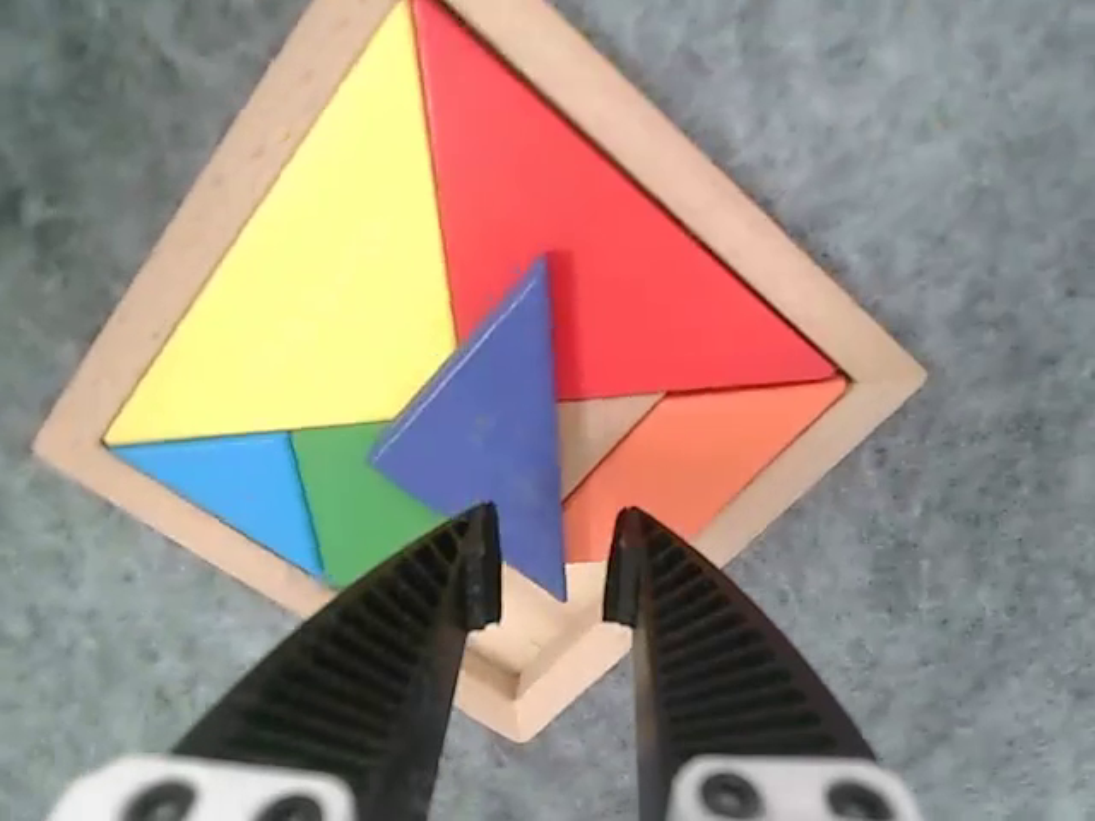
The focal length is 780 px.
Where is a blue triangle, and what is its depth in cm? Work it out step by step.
Location: (473, 440)
Endpoints: (379, 439), (557, 429)
Apparent size = sqrt((557 - 379)^2 + (439 - 429)^2) = 178 px
Real size: about 3.4 cm
Depth = focal length * real size / apparent size = 780 * 3.4 / 178 = 14.9 cm
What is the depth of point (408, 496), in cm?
15.9
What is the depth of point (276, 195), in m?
0.134
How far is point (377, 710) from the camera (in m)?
0.087
